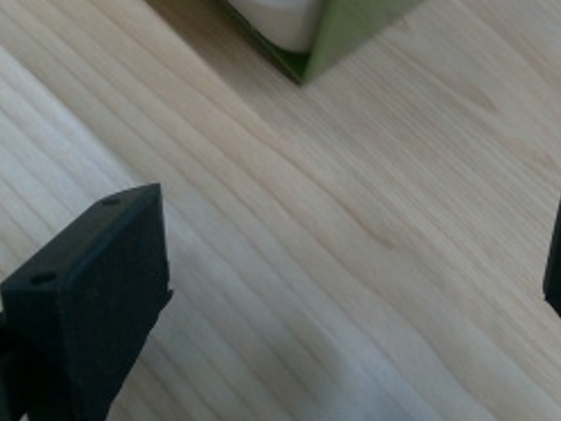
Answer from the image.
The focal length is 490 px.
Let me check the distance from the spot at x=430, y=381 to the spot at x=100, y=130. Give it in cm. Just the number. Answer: 11.1
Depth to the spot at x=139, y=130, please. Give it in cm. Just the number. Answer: 13.3
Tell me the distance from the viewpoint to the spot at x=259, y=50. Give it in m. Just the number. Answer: 0.162
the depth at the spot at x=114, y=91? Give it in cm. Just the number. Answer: 13.5
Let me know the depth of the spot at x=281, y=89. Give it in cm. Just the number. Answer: 15.9
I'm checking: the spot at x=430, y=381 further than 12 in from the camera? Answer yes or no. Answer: No.
